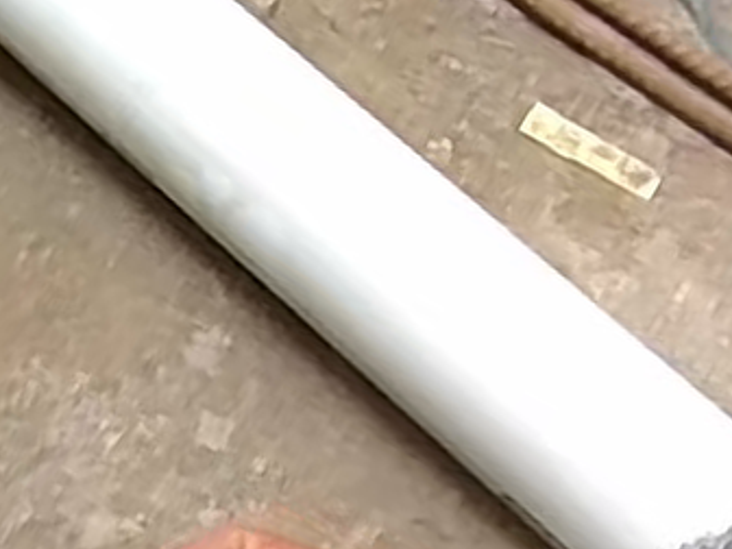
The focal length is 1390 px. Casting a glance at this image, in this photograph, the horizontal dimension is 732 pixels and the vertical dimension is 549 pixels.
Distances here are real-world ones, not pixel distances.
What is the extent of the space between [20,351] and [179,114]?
120 millimetres

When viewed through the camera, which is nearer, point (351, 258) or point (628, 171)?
point (351, 258)

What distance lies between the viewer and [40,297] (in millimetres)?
570

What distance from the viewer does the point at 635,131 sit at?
60.4 centimetres

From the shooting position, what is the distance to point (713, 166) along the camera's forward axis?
598mm

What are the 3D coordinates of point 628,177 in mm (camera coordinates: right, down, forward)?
(110, -41, 597)

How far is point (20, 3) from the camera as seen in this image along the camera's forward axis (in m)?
0.54

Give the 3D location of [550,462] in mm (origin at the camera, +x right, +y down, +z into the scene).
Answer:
(65, 67, 498)

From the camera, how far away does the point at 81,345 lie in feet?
1.84

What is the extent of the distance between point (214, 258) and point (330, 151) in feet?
0.23

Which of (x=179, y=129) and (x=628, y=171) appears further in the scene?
(x=628, y=171)

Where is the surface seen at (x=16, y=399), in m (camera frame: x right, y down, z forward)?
(-0.141, 0.051, 0.554)

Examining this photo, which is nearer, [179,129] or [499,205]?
[179,129]

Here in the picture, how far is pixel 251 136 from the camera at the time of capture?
0.53 meters

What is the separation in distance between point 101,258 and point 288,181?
98 mm

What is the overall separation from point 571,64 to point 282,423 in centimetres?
20.4

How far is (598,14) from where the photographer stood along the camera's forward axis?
617 millimetres

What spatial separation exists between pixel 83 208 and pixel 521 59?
200 millimetres

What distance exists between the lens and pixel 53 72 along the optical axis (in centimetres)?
54.2

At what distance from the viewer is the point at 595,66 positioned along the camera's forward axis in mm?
614

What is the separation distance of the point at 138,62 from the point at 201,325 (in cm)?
11.0
